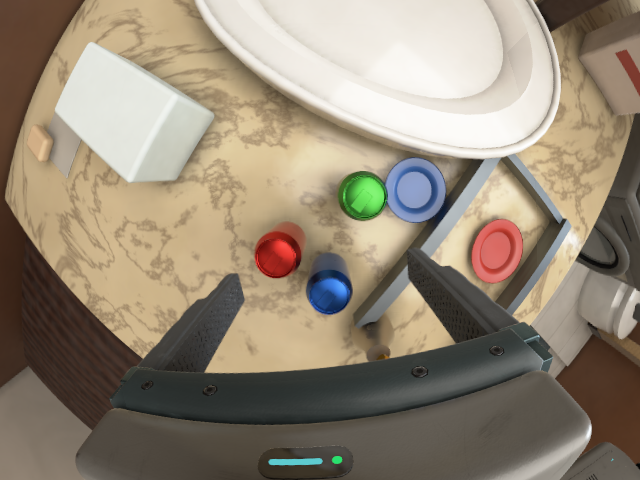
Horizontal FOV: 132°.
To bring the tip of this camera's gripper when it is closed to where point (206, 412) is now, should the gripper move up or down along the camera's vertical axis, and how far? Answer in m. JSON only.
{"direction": "down", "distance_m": 0.017}

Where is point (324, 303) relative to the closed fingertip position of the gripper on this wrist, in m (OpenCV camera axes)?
(0.003, 0.051, 0.129)

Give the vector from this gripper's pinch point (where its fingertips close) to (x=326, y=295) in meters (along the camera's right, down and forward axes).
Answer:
(0.005, 0.040, 0.127)

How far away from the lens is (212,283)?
451 mm

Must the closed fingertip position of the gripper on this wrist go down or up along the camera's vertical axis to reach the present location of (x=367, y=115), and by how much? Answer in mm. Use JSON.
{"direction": "up", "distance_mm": 189}

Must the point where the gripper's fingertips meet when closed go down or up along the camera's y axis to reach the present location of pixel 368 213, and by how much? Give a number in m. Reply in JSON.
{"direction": "up", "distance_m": 0.058}

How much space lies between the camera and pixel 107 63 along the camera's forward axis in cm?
25.0

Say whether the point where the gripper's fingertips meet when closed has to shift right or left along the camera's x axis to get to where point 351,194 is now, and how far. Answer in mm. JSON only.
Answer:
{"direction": "right", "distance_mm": 33}

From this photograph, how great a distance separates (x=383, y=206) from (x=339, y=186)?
5.7 cm

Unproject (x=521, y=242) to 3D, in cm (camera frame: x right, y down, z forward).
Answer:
(36.2, 0.4, 40.6)

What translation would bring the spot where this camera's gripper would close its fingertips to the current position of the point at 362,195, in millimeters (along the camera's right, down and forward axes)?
(45, -78, 100)

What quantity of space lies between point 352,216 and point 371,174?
0.054m

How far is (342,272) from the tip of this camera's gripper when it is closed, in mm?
141

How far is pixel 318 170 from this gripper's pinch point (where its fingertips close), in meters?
0.239

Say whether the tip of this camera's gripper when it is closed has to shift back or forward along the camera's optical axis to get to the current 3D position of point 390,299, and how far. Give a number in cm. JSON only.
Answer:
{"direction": "forward", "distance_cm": 19.4}

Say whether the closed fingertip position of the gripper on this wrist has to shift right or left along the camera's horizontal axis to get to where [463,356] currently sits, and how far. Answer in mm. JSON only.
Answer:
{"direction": "right", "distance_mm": 37}

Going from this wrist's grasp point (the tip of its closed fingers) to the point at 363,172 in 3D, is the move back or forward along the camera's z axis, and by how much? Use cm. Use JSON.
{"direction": "forward", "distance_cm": 10.3}

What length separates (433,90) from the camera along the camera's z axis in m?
0.352

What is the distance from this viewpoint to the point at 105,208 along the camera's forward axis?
427 millimetres

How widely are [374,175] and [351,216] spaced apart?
5.5 centimetres
